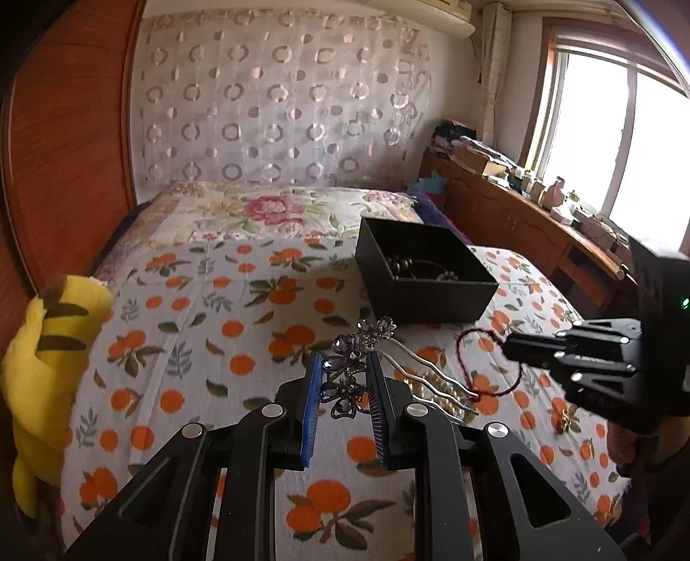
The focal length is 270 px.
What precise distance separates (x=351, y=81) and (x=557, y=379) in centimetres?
215.4

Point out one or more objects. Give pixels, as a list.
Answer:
- window (604, 130)

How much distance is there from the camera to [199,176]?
5.558 ft

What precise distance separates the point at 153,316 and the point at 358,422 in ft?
0.709

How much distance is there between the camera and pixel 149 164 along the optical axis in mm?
1461

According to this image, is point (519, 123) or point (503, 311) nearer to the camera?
point (503, 311)

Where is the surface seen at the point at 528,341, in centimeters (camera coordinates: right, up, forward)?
(14.0, -3.6, 16.5)

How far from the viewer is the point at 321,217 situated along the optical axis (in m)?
1.066

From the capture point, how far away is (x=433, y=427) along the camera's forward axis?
70 millimetres

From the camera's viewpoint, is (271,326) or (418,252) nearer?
(271,326)

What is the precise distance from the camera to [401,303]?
9.42 inches

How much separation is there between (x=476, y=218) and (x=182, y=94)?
229.8 centimetres

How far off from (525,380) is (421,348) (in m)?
0.124

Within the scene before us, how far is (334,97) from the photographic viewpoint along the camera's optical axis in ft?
5.206

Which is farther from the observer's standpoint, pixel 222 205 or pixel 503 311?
pixel 222 205

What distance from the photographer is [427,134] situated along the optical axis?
1.919 m

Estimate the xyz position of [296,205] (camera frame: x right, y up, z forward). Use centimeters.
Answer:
(-21.3, 39.5, 112.4)

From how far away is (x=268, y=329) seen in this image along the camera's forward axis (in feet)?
0.761
